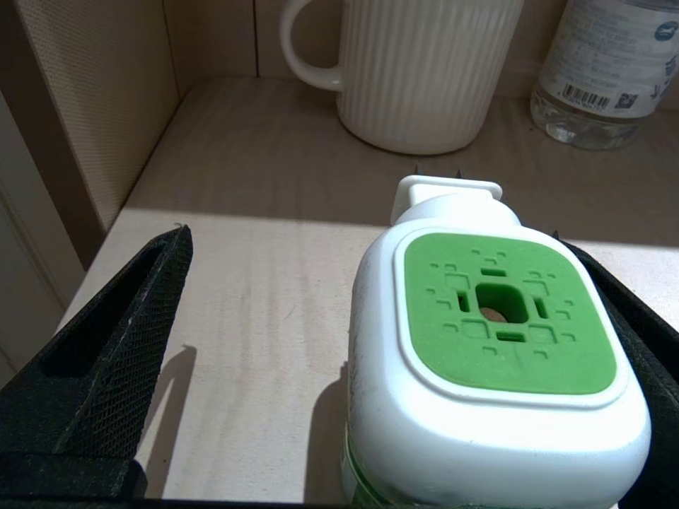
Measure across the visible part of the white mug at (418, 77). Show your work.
Real size ~ 10.4 cm
Opposite edges: (299, 77), (498, 77)
Apparent size = 498 - 299 = 199 px
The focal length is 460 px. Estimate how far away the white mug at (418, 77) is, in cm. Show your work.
Distance from the camera = focal length * real size / apparent size = 460 * 10.4 / 199 = 24.0 cm
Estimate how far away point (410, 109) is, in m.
0.24
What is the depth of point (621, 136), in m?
0.26
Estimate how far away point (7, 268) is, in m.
0.51
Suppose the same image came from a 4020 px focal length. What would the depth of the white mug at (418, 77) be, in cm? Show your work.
Distance from the camera = focal length * real size / apparent size = 4020 * 10.4 / 199 = 210.1 cm
